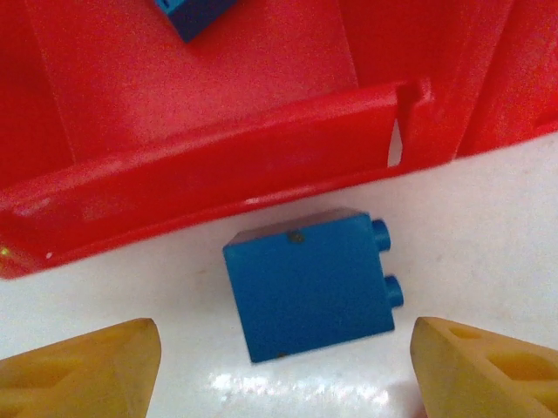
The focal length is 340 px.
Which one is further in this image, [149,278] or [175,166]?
[149,278]

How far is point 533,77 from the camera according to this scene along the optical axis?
0.070 metres

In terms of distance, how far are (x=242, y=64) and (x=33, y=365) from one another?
97 millimetres

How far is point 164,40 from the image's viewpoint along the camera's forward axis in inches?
4.35

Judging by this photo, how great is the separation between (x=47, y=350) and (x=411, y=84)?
9.6 centimetres

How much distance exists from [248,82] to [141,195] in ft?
0.187

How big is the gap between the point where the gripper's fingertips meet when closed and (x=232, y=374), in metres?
0.041

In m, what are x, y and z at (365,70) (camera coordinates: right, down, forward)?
(0.026, -0.042, 0.104)

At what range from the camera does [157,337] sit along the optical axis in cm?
9.4

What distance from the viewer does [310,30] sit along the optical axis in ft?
0.363

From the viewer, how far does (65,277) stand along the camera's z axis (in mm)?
118

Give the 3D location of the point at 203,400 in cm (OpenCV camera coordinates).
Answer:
(-2.7, 6.8, 12.1)

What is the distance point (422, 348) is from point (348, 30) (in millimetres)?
97

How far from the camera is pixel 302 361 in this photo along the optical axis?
0.395 ft

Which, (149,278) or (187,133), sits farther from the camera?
(149,278)

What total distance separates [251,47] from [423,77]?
2.40 inches

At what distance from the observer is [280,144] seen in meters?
0.075

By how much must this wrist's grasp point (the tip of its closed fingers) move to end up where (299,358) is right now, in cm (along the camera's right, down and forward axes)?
(0.6, 1.8, 2.7)

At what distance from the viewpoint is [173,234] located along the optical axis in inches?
4.63

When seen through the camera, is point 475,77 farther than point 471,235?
No

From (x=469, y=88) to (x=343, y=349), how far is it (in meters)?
0.091

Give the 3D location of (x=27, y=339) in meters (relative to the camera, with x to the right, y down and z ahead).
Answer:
(-0.089, 0.046, 0.120)

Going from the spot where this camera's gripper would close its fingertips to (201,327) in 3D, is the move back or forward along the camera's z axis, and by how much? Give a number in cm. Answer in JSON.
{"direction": "forward", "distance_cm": 2.6}

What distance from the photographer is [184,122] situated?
11.3 cm

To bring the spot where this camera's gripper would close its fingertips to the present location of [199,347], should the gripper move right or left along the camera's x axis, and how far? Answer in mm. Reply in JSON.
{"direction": "left", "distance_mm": 30}
